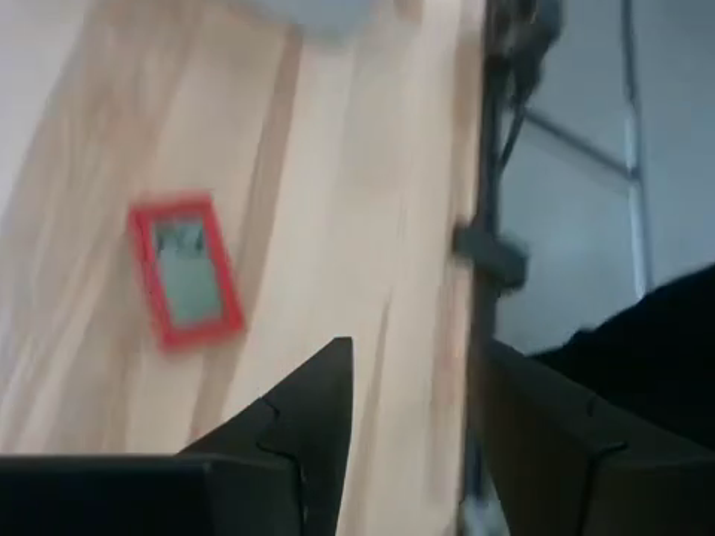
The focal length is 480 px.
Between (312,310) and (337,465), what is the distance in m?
0.162

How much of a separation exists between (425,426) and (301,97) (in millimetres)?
193

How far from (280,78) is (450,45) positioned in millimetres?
141

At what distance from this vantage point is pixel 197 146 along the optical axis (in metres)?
0.237

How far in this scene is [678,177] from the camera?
218.9cm

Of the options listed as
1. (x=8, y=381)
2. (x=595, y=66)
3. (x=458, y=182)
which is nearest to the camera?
(x=8, y=381)

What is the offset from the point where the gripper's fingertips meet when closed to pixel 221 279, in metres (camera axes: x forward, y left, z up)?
(0.105, 0.073, 0.015)

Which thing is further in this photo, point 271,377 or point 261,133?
point 261,133

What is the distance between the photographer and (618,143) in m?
2.029

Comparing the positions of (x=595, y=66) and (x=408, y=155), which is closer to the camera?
(x=408, y=155)

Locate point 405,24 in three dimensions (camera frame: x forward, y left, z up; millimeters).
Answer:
(327, -33, 165)

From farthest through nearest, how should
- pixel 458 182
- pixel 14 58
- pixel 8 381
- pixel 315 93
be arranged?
pixel 458 182 > pixel 315 93 > pixel 14 58 > pixel 8 381

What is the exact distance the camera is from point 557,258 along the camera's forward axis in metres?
1.661

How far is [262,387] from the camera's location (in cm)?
22.2

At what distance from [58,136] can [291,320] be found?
0.128 metres

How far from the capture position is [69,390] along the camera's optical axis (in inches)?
7.40

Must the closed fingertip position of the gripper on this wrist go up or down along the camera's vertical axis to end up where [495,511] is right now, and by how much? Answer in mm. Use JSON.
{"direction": "down", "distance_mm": 113}

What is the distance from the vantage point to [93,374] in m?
0.193

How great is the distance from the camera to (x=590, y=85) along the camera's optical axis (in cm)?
204.4

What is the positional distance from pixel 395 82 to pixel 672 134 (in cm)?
252.2

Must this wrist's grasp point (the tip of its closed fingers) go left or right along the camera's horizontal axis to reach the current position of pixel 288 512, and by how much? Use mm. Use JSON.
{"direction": "left", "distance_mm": 21}

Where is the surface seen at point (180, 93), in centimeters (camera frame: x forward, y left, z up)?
(23.9, 8.6, 8.6)

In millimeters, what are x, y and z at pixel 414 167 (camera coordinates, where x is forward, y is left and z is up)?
(298, -36, 62)

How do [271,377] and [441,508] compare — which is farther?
[441,508]

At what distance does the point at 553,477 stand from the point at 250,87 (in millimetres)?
244

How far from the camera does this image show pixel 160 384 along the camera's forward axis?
0.666 feet

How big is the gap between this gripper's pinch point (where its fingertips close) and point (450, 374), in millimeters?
173
